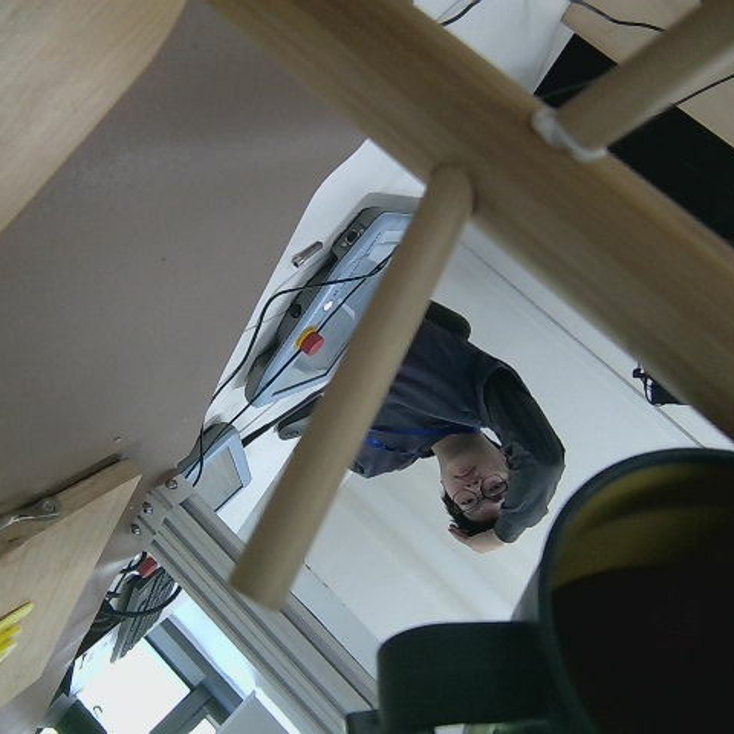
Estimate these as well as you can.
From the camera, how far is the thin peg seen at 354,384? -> The depth is 12 cm.
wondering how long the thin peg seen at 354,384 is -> Probably 8 cm.
